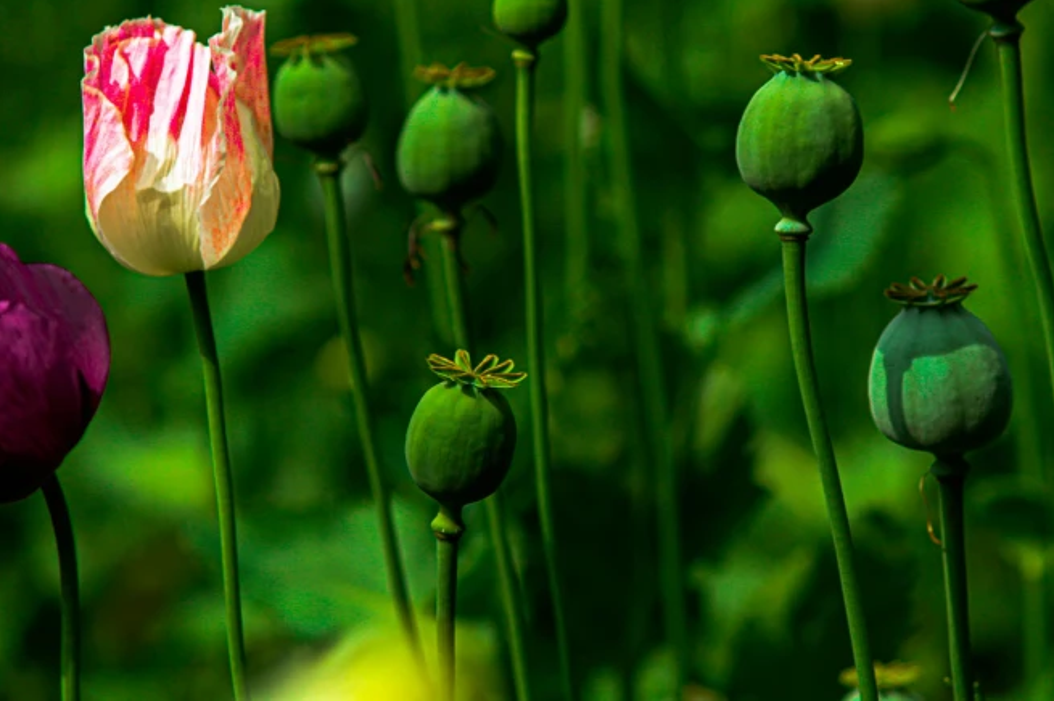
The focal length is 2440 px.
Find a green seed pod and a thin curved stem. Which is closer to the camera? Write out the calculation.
Green seed pod: pixel (938, 372), depth: about 69.5 cm
Thin curved stem: pixel (359, 393), depth: about 84.5 cm
Compare the depths: 69.5 < 84.5
Answer: green seed pod
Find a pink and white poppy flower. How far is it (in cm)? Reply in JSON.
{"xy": [177, 145], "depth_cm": 75.3}
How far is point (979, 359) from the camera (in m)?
0.69
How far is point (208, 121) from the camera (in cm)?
74.7
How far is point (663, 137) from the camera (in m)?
1.17
